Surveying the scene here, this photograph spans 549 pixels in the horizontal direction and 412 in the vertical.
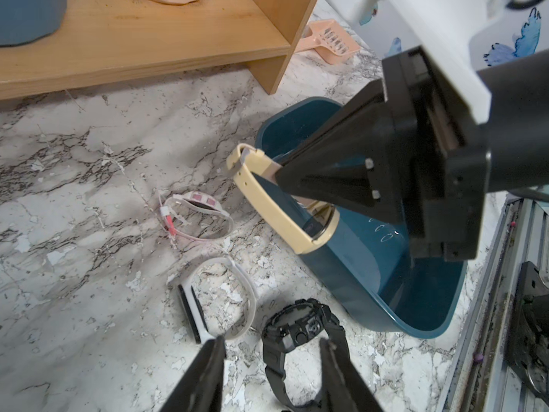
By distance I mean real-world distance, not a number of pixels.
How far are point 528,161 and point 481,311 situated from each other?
0.36m

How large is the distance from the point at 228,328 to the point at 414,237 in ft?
0.55

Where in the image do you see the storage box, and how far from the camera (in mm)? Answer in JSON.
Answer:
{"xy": [357, 290], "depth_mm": 230}

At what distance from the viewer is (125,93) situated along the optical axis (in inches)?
10.99

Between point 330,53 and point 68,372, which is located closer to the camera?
point 68,372

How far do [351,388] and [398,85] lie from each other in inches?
4.61

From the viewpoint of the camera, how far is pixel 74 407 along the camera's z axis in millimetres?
164

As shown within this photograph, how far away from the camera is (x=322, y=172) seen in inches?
5.29

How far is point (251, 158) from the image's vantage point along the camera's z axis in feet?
0.49

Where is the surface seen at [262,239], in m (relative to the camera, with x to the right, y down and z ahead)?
(-0.013, 0.033, 0.270)

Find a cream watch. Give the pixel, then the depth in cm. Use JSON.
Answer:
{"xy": [279, 214], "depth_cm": 15.2}

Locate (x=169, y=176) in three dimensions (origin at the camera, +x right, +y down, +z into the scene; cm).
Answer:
(-10.6, -2.8, 25.8)

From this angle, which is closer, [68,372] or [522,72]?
[522,72]

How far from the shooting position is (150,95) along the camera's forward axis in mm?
291

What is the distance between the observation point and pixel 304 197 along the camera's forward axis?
146 millimetres

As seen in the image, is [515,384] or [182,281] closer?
[182,281]

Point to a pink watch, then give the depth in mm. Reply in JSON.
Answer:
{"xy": [198, 210], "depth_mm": 243}

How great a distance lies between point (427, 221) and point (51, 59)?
0.25 m

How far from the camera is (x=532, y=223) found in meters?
0.53

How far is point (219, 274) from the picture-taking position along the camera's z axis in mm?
237
